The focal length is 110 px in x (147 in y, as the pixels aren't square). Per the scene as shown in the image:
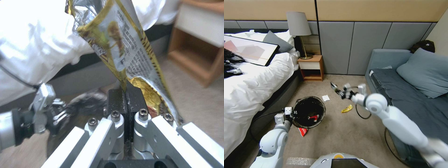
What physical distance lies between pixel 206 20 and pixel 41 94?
35.77 inches

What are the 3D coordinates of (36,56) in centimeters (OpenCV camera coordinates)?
(-36.1, -9.3, 52.9)

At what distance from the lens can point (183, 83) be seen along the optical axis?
3.017ft

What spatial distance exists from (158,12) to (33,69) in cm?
80.4

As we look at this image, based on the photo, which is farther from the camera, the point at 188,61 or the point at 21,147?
the point at 188,61

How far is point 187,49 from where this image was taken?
1078mm

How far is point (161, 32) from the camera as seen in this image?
0.931 m

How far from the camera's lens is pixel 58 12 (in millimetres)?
522

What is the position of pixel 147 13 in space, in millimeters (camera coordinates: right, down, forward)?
(207, -313, 669)

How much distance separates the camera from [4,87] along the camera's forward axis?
0.539 m

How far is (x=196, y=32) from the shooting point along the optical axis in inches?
30.44

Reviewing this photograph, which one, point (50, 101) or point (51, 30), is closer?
point (50, 101)

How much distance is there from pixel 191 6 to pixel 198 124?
566mm

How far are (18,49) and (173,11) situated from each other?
3.174 ft

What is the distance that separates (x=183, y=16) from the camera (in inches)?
31.10

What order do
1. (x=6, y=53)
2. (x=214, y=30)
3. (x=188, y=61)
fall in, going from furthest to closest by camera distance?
(x=188, y=61) > (x=214, y=30) > (x=6, y=53)

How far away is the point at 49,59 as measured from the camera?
577 millimetres

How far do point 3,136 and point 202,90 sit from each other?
112.8 centimetres

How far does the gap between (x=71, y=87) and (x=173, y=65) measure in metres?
0.910

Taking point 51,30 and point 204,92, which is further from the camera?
point 204,92

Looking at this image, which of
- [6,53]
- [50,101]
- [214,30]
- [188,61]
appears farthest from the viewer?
[188,61]

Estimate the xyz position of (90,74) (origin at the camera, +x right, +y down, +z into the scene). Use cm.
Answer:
(-15.2, -4.7, 79.1)

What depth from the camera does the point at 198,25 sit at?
2.409 ft
